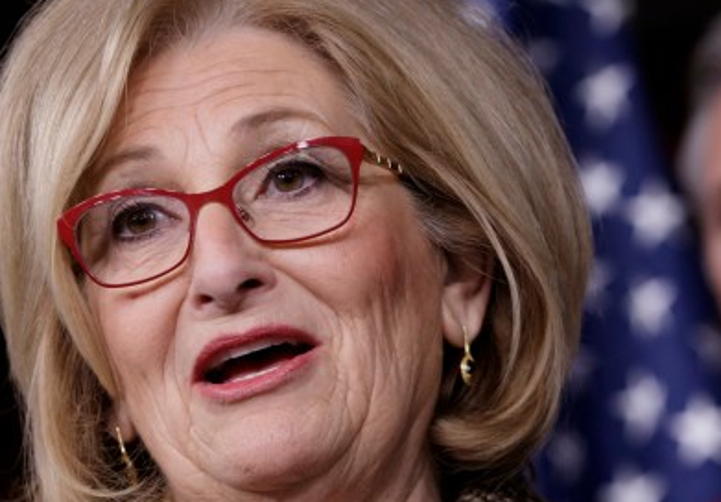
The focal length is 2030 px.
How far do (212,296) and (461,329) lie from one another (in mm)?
309

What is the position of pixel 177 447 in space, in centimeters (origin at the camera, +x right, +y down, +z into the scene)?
(-18, 19, 200)

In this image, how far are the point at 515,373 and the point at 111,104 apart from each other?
50 cm

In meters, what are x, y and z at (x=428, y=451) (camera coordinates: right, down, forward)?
(0.07, 0.21, 2.12)

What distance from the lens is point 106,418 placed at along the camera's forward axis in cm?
221

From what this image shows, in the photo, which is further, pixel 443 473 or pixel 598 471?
pixel 598 471

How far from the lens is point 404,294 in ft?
6.72

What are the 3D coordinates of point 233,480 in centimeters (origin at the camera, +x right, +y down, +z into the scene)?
(-12, 22, 195)

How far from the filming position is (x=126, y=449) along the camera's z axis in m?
2.18

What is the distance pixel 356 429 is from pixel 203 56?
43 centimetres

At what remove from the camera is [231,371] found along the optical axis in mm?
1983

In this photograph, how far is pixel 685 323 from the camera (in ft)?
12.3

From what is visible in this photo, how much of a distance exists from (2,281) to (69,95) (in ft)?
0.75

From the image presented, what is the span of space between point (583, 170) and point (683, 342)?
0.37 meters

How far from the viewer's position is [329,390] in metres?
1.95

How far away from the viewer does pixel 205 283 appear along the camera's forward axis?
194 centimetres

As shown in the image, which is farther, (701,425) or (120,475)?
(701,425)

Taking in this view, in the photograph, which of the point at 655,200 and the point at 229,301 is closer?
the point at 229,301

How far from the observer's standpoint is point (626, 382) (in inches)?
146

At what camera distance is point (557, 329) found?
2.11m

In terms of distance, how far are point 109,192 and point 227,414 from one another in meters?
0.27
